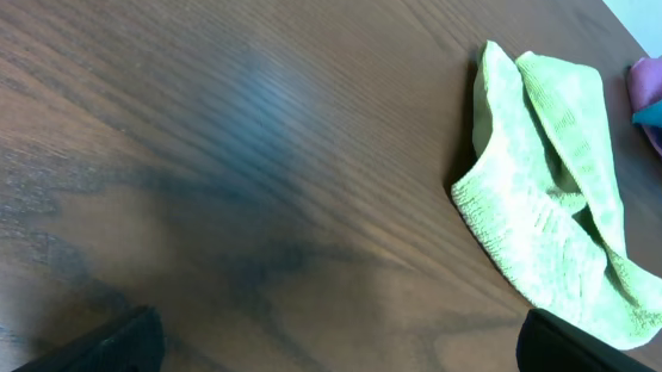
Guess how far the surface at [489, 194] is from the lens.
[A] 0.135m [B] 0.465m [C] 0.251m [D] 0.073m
C
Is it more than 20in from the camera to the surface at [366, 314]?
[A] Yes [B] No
B
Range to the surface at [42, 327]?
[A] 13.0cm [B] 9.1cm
A
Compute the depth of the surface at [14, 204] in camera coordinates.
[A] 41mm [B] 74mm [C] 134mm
C
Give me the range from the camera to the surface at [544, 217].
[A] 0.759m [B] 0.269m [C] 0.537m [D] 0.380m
B
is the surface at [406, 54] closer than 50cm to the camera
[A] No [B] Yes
B
